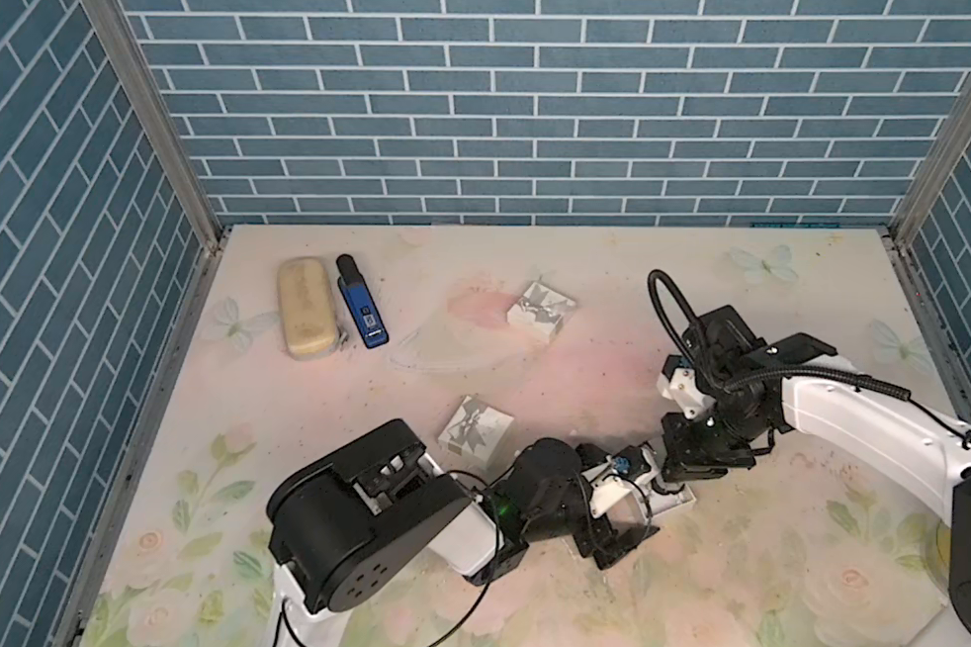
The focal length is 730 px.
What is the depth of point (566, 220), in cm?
126.5
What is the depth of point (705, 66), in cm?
103.0
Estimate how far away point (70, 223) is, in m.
0.896
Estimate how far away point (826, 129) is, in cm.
111.6
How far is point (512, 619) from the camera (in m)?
0.839
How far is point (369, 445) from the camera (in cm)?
56.9
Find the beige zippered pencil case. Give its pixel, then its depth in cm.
(308, 328), 105.1 cm
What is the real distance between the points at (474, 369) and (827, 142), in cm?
65.5
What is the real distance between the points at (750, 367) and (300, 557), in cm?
41.2
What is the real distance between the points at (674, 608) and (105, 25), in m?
1.026
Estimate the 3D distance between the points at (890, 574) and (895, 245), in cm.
60.8
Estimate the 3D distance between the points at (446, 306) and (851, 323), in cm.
62.6
